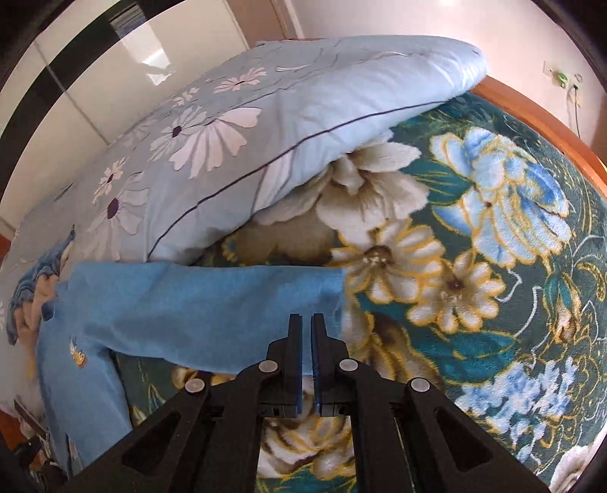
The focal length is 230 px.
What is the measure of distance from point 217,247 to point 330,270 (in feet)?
0.417

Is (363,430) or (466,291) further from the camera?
(466,291)

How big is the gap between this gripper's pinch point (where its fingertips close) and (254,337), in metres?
0.066

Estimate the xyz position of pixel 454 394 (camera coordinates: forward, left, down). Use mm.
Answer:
(116, -107, 95)

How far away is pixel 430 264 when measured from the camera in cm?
16.5

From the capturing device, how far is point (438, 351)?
0.445ft

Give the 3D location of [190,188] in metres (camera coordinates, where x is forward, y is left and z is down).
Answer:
(0.210, 0.114, -0.073)

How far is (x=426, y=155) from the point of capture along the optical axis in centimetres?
21.1

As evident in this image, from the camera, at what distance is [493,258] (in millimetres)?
146

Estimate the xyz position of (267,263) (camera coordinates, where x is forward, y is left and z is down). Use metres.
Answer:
(0.209, 0.032, 0.004)

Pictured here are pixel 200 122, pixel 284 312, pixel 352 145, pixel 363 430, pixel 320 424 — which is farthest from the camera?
pixel 200 122

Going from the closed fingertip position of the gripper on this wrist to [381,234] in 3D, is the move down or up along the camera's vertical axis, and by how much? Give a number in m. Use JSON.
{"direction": "up", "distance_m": 0.058}

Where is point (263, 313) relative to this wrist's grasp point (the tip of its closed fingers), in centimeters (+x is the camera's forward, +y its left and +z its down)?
(5.1, 3.2, 0.7)

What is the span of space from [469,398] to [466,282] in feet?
0.292

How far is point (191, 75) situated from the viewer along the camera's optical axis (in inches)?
36.28

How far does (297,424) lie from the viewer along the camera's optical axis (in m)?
0.138

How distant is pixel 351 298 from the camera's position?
17.5 cm

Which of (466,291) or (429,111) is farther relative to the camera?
(429,111)

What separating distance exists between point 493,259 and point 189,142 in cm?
34.4

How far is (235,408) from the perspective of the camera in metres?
0.052

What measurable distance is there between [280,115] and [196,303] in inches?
7.97

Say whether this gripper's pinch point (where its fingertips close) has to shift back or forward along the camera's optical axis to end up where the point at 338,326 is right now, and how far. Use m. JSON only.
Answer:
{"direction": "forward", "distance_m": 0.038}

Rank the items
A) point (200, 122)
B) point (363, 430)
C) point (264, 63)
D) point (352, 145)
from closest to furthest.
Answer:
point (363, 430), point (352, 145), point (200, 122), point (264, 63)

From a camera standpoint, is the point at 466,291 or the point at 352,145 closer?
the point at 466,291

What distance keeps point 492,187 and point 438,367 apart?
0.605ft

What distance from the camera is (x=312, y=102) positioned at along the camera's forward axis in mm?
198

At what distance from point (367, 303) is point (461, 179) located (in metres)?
0.162
